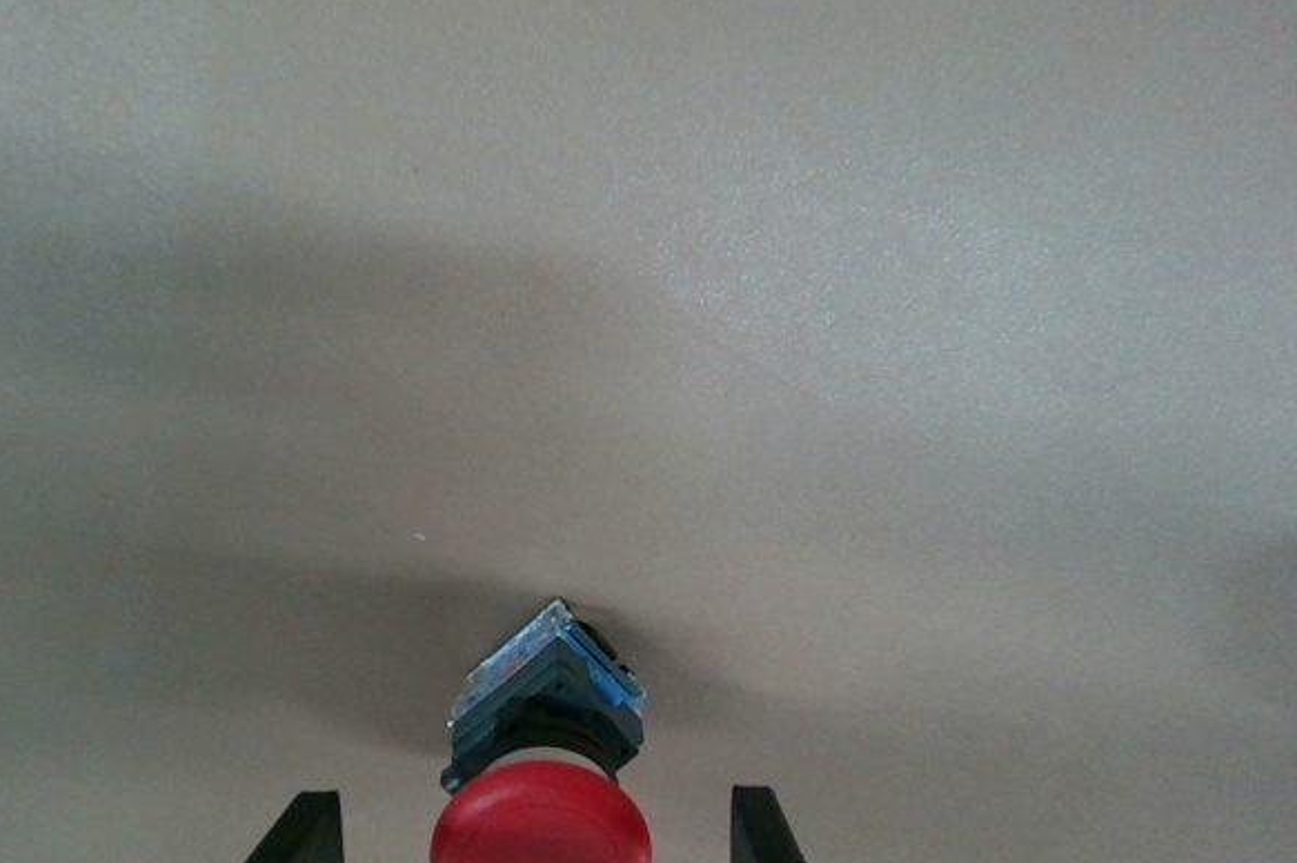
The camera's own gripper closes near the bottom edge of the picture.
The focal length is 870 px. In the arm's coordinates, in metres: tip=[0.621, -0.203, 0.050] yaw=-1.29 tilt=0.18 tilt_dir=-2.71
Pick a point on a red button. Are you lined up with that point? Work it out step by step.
Red button: at (543, 859)
Spot straight below the gripper: (537, 824)
Offset right in the image: about 0.002 m
Offset up in the image: about 0.006 m, after correcting for the viewing angle (in raw pixels, the point is below the landing spot)
Image right, in the arm's axes = (cos(yaw), sin(yaw)) = (cos(-1.29), sin(-1.29)) = (0.277, -0.961)
Image up, in the arm's axes = (-sin(yaw), cos(yaw)) = (0.961, 0.277)
Move = offset right * image right + offset up * image up = 0.002 * (0.277, -0.961) + 0.006 * (0.961, 0.277) = (0.006, 0.000) m
Goal = tip + move = (0.621, -0.203) + (0.006, 0.000) = (0.627, -0.203) m
Length of the move = sqrt(0.006^2 + 0.000^2) = 0.006 m
Lined up (within 0.02 m)? 0.006 < 0.02, so yes
